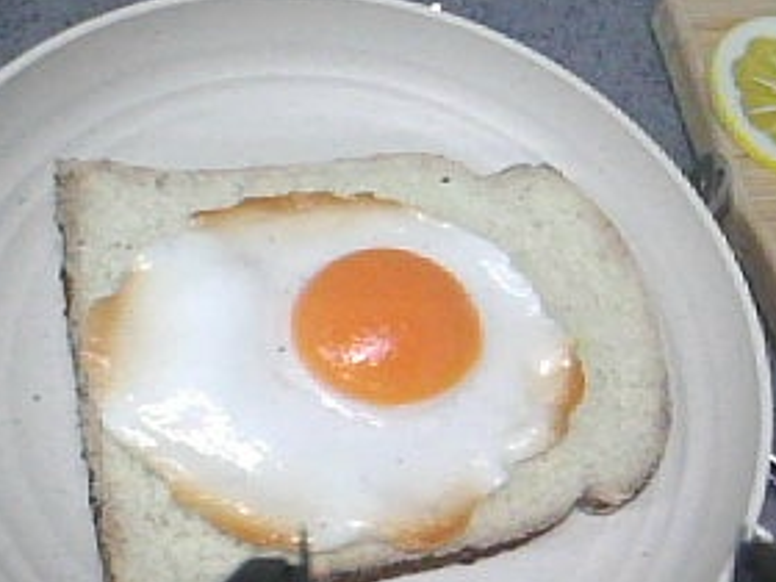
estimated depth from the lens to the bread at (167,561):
0.270m
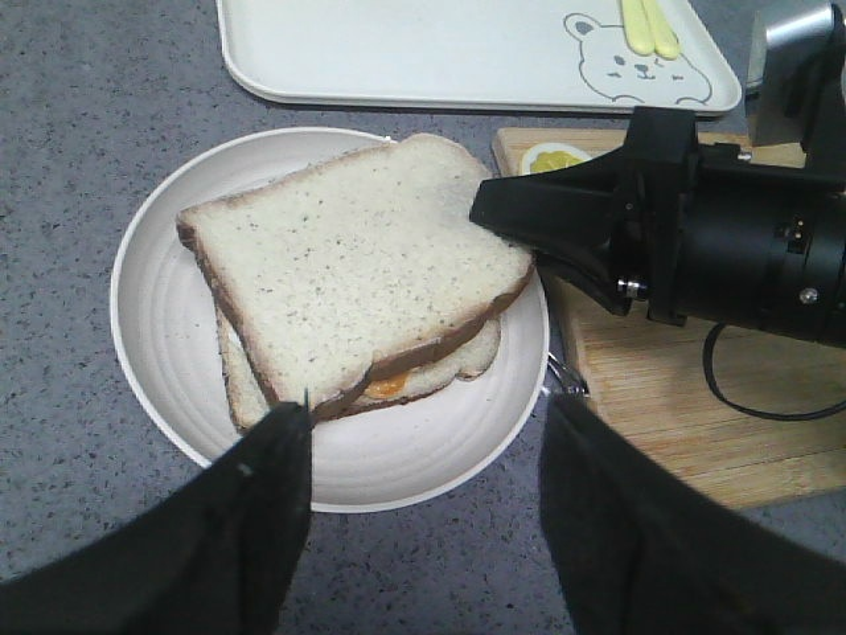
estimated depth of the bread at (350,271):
0.273m
